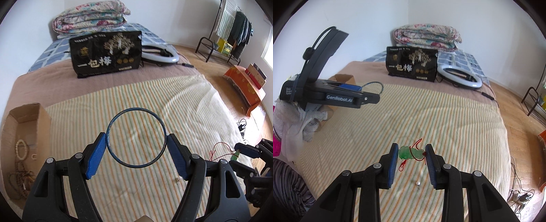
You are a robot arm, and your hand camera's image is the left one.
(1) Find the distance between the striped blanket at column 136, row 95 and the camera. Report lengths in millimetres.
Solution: approximately 300 millimetres
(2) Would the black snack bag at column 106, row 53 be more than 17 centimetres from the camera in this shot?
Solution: yes
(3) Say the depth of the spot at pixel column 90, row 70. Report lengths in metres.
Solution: approximately 0.316 metres
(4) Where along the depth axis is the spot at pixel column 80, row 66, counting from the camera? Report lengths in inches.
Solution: approximately 11.4 inches
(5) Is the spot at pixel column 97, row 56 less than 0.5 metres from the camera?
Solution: yes
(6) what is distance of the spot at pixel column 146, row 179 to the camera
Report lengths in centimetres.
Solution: approximately 18.2 centimetres
